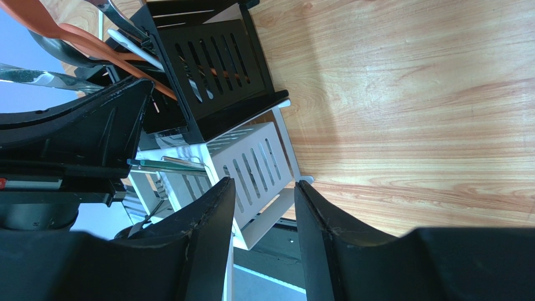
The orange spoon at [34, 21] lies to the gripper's left.
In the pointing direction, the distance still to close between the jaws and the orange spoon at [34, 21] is 9 cm.
